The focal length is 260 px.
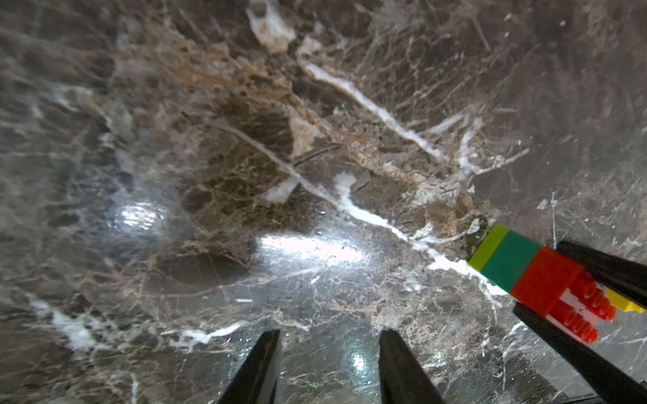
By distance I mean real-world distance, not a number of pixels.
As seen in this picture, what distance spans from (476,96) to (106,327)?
19.1 centimetres

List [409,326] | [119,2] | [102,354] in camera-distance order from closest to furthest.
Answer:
[119,2]
[102,354]
[409,326]

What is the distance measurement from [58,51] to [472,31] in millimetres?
151

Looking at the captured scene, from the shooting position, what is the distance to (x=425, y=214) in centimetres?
14.2

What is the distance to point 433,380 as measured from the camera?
0.208m

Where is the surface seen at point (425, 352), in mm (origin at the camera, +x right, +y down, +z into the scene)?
(76, 104, 189)

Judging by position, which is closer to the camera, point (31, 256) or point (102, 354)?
point (31, 256)

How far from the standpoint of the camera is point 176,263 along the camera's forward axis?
10.5 centimetres

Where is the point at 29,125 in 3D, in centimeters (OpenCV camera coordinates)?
(-8.6, -2.1, 7.6)

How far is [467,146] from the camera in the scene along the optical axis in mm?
134

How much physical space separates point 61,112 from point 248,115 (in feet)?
0.176

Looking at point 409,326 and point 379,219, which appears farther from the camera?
point 409,326

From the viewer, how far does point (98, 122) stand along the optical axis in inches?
3.19

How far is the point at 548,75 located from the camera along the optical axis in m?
0.137

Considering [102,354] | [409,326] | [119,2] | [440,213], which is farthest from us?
[409,326]

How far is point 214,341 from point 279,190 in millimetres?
76

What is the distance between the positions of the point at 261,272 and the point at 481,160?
0.131 meters

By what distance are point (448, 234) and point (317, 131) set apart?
0.102 metres

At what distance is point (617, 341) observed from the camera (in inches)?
13.48

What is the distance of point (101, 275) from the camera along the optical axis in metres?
0.097

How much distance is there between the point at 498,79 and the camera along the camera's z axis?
126mm

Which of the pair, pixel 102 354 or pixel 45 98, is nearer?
pixel 45 98

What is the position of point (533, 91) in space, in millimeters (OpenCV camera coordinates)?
(116, -57, 137)
